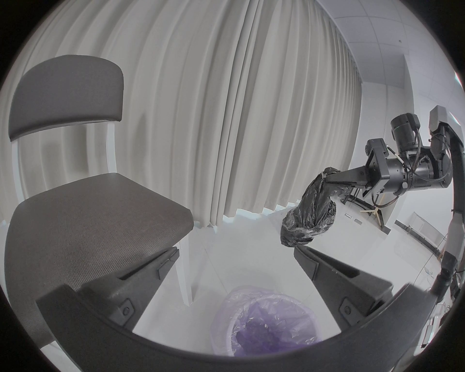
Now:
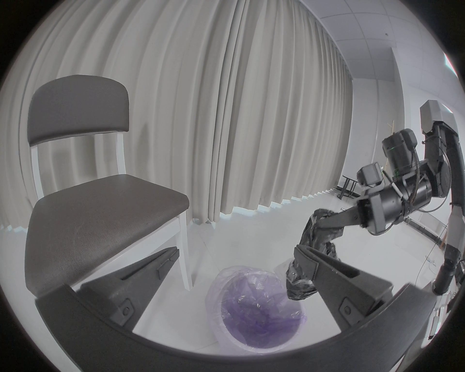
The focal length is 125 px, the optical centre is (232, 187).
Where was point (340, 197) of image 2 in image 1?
[344, 202]
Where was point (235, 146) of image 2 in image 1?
[243, 144]
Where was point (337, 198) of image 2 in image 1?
[341, 202]
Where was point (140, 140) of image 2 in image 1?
[137, 132]
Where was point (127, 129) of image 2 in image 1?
[120, 118]
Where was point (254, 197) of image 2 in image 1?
[260, 199]
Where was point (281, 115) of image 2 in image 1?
[293, 113]
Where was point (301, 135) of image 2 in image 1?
[311, 136]
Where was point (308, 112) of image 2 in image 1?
[320, 112]
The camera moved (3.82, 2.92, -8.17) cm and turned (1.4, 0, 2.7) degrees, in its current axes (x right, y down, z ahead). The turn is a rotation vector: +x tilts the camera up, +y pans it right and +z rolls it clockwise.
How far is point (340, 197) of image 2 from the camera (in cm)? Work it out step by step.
Same point in image 1: (344, 202)
Lens distortion: too large to triangulate
Depth by eye ≈ 189.7 cm
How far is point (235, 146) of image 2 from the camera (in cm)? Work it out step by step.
Same point in image 1: (243, 144)
Lens distortion: small
With the camera's turn undone = (243, 144) rotated by (-1.4, 0, -2.7) degrees = (241, 147)
Disparity in x = 241 − 235 = 6 px, too small to triangulate
Depth by eye ≈ 83.1 cm
